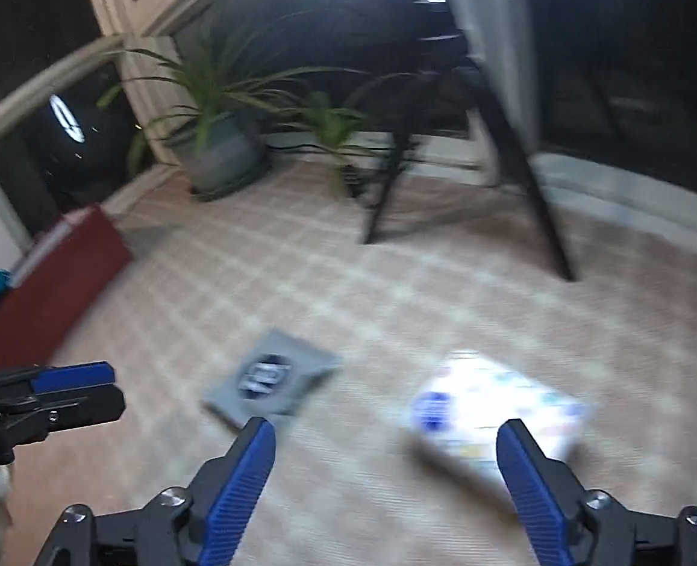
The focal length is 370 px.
Distance from camera to pixel x=580, y=531: does it exceed 0.09 m? No
What's the additional depth of pixel x=112, y=416 compared with pixel x=267, y=438? Approximately 0.037 m
What's the range from the camera to pixel x=344, y=451? Approximately 0.182 m
Pixel x=626, y=271 nearer to the lens than pixel x=311, y=552? No
Quick one: depth of pixel x=442, y=467? Approximately 0.160 m
Any idea how far pixel x=442, y=467 is from pixel x=311, y=552? Approximately 0.078 m
